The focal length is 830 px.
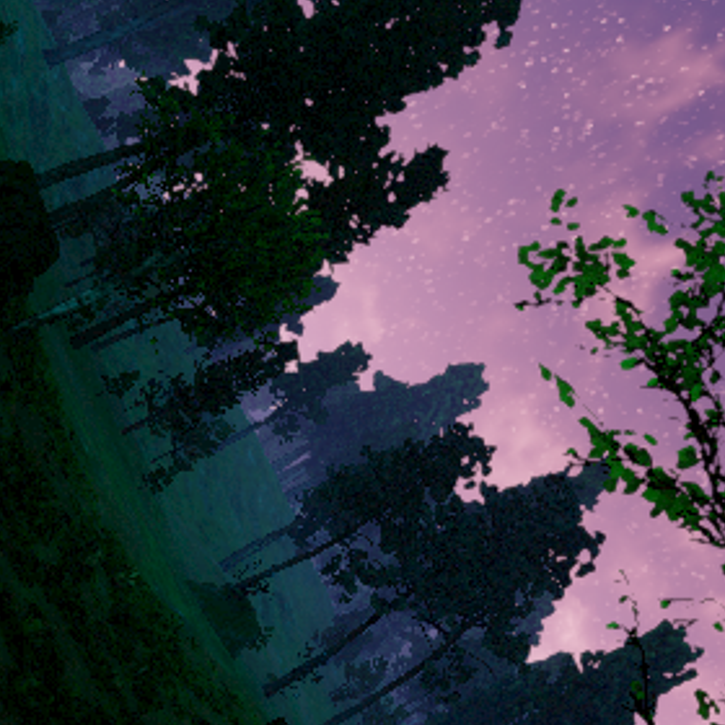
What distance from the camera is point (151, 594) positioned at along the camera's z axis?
119 ft

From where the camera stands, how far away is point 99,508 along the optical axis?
37042 millimetres

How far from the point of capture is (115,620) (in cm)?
2089

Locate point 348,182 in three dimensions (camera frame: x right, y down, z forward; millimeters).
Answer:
(-1099, -13412, 64985)

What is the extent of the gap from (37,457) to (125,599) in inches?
219

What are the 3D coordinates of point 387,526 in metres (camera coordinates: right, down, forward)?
(2.20, 15.13, 73.69)

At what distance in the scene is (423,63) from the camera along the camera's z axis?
5983cm

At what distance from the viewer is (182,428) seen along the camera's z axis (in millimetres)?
69087

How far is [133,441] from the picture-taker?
71.8 meters

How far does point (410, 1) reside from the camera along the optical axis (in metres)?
67.1

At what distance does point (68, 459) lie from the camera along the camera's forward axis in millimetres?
30837

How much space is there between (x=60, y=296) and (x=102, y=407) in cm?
1023

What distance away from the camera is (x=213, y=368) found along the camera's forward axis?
230 ft

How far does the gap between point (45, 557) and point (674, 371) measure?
14.2 m

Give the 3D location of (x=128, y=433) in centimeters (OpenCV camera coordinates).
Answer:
(-2013, 643, 7102)

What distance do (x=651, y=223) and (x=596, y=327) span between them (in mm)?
1653
